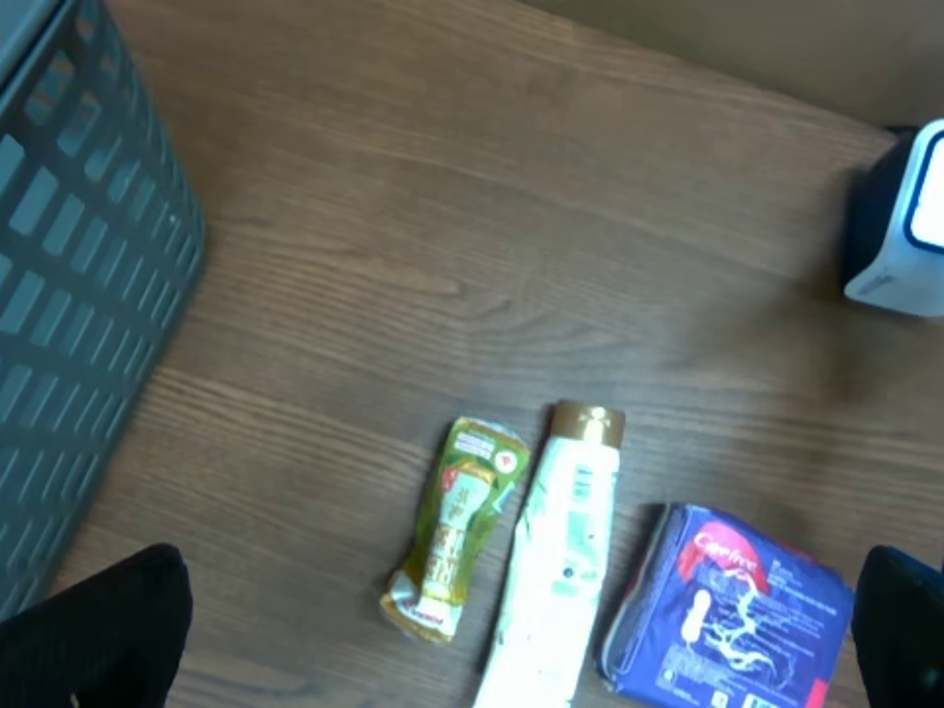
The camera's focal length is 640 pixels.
Please give the horizontal and the vertical move that line up the jaws with the grey basket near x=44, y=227. Reply in plain English.
Shift 7.4 in left and 0.3 in up.
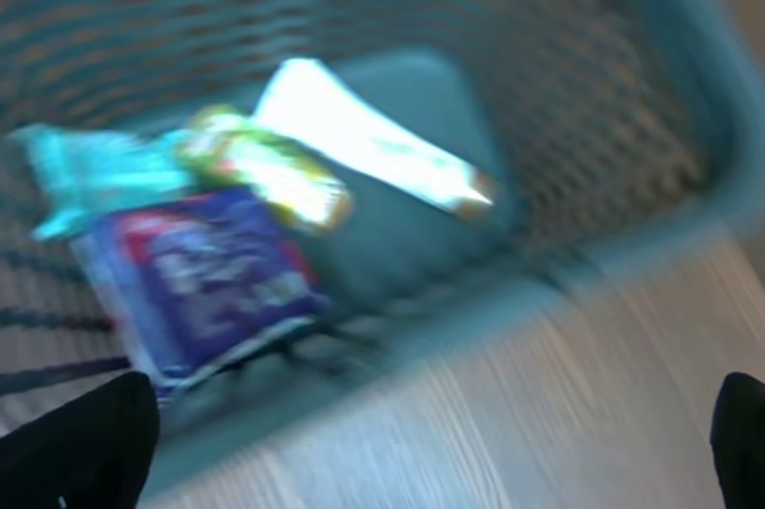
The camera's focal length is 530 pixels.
Please give the horizontal and the vertical move that line up the jaws with the basket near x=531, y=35. Reply in plain English.
Shift 3.4 in right and 0.6 in up.
